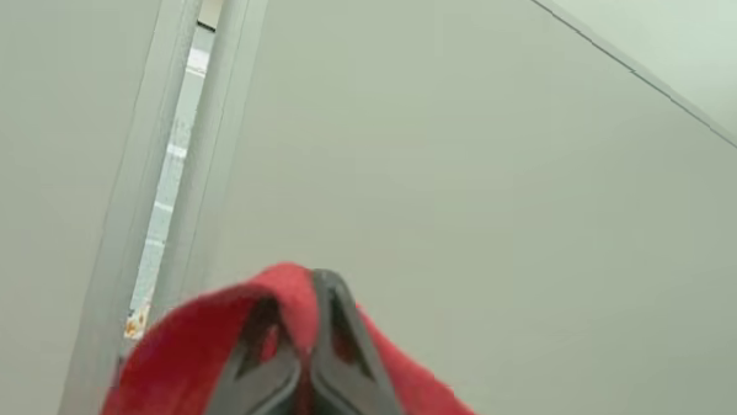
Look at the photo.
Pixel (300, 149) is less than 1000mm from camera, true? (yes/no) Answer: Yes
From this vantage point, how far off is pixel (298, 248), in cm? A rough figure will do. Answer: 51cm
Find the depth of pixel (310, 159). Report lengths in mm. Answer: 536mm
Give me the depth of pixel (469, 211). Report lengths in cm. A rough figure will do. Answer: 64cm
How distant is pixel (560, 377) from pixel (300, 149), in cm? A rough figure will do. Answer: 38cm
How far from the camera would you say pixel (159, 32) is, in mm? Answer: 475mm
